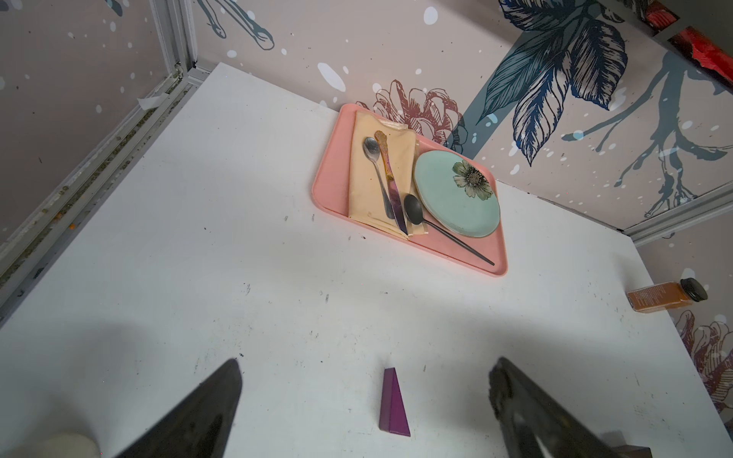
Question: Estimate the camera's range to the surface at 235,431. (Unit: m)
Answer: It's roughly 0.251 m from the lens.

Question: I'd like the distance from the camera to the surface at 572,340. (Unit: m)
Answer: Approximately 0.466 m.

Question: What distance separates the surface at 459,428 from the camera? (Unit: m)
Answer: That's 0.326 m.

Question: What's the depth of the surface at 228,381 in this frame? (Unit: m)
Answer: That's 0.087 m.

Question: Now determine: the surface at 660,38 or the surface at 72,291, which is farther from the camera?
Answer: The surface at 660,38 is the farther one.

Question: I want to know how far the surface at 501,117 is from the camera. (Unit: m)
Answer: It's about 0.543 m away.

